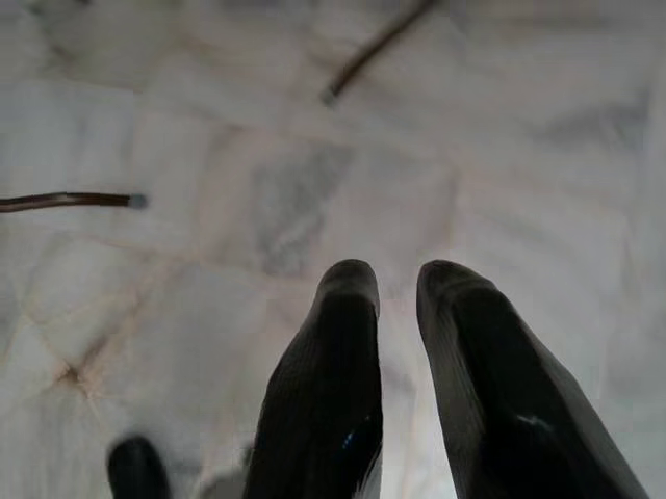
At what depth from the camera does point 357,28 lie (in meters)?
0.838

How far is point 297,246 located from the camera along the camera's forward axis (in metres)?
0.705

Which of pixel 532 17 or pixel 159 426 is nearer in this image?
pixel 159 426

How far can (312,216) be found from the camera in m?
0.722

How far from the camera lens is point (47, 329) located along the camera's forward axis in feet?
2.318

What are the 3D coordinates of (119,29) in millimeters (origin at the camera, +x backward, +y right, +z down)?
(-867, -447, -446)

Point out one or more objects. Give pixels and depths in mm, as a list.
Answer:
- pale floor tiles (498,125): 797 mm

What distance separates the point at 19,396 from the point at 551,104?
1069 mm

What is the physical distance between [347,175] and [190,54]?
41.6cm

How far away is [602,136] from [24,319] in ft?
3.575

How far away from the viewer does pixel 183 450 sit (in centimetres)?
63.6

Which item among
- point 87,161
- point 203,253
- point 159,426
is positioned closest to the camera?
point 159,426

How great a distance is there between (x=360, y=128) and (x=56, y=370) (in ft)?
2.175

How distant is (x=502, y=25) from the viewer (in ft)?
2.765

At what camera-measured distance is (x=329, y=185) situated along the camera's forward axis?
743 millimetres

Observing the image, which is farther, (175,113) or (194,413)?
(175,113)

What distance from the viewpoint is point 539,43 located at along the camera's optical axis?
32.91 inches

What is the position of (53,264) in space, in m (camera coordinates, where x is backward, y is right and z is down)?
(-0.750, -0.504, 0.035)
